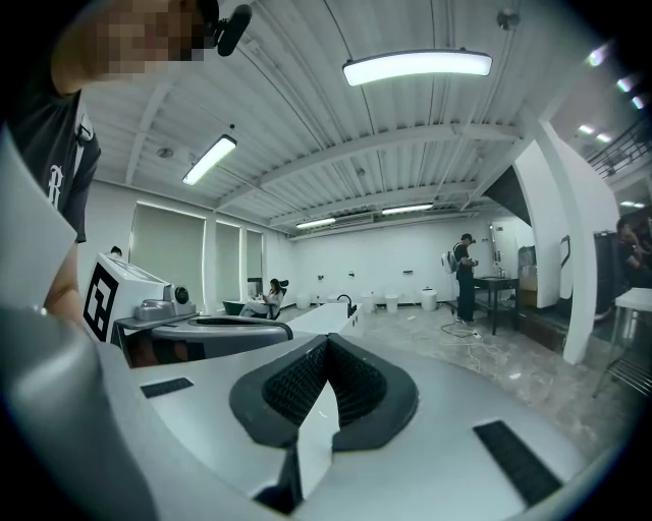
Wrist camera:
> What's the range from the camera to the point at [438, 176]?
approximately 246.8cm
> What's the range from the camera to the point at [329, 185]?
approximately 291.8cm
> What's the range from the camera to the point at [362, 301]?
approximately 425.2cm
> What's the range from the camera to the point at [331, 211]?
approximately 377.3cm
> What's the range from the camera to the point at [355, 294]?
approximately 493.6cm
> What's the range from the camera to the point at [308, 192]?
approximately 316.3cm
